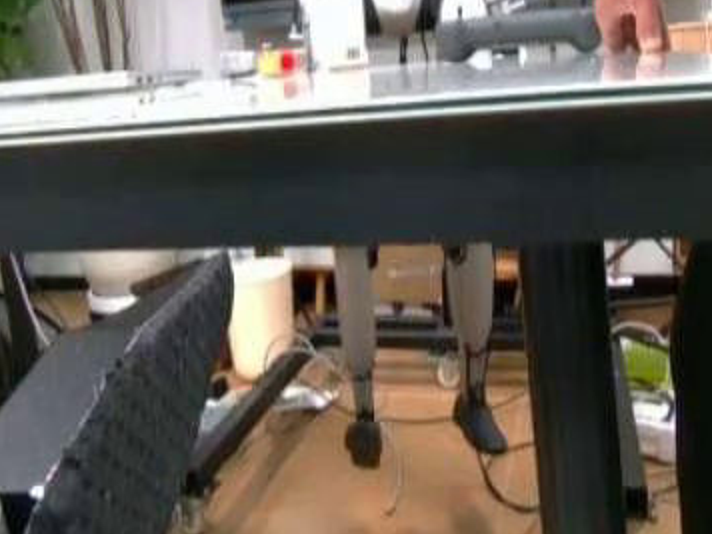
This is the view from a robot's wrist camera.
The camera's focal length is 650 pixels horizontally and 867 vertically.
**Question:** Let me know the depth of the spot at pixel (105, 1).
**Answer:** about 112.2 in

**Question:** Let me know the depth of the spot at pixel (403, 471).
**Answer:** about 65.5 in

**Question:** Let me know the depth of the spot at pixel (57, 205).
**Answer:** about 12.7 in

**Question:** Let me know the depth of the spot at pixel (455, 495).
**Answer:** about 60.8 in

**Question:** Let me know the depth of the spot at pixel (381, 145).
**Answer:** about 10.1 in

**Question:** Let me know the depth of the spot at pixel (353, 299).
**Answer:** about 51.3 in

